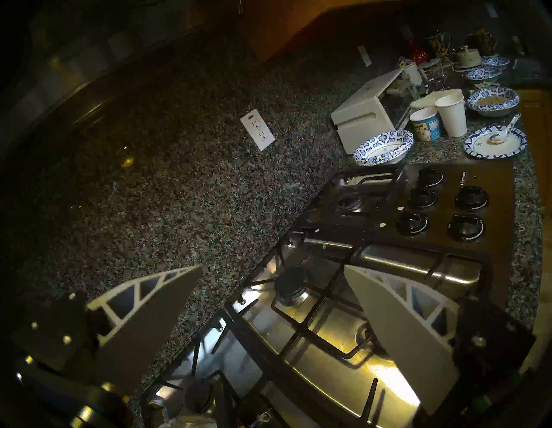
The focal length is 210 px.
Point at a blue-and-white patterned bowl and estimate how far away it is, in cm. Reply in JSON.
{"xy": [391, 152], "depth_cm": 54.7}
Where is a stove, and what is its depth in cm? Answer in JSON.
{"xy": [292, 341], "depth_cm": 34.0}
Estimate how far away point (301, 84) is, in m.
0.716
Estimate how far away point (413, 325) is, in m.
0.064
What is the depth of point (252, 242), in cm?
63.1
